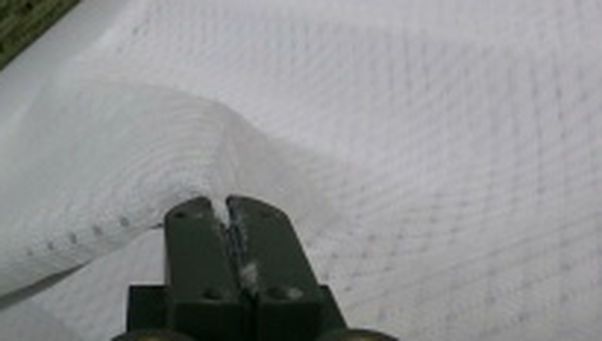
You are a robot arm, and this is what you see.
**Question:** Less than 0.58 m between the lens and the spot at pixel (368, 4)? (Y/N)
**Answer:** Y

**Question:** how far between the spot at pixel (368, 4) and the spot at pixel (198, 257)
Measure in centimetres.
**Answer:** approximately 21 cm

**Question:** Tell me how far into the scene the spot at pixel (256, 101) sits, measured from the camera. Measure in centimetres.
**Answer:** approximately 26 cm

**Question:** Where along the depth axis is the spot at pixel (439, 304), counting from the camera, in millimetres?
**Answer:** approximately 176 mm

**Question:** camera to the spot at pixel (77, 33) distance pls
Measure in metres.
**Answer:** approximately 0.33 m

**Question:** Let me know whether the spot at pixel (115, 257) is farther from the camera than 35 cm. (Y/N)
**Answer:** N

